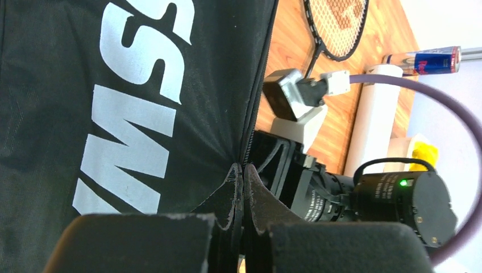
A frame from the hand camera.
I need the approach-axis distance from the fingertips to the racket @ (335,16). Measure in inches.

12.8 inches

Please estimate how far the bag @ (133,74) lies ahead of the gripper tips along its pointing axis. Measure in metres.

0.072 metres

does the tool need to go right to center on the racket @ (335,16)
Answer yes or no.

yes

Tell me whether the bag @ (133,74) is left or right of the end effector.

left

